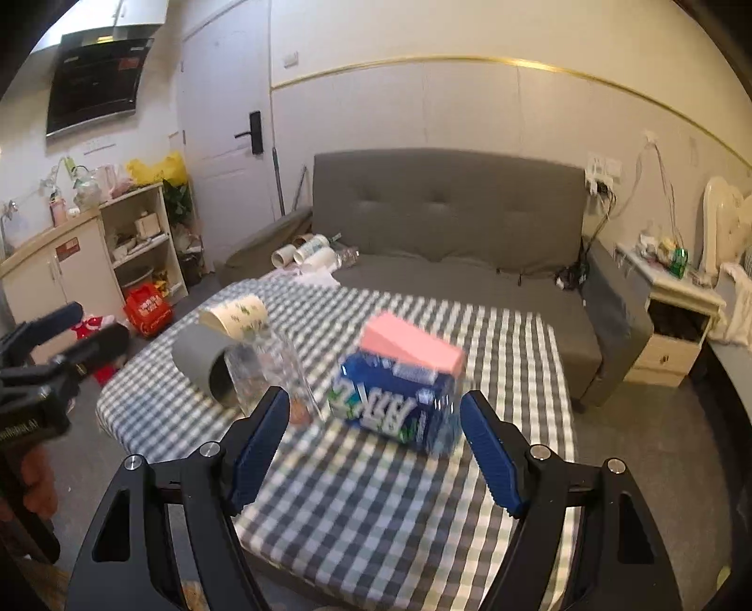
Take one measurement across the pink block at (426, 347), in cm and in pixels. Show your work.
Actual size ≈ 10.0 cm
Opposite edges: (364, 328), (463, 358)
Apparent size = √((463 - 364)² + (358 - 328)²) = 103 px
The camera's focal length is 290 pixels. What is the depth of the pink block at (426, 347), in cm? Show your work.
Distance from the camera = focal length × actual size / apparent size = 290 × 10.0 / 103 = 28.2 cm
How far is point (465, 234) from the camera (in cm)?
104.5
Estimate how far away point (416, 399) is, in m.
0.202
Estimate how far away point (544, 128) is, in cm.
81.5
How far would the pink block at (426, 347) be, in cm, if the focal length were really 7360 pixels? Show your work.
Distance from the camera = focal length × actual size / apparent size = 7360 × 10.0 / 103 = 714.6 cm
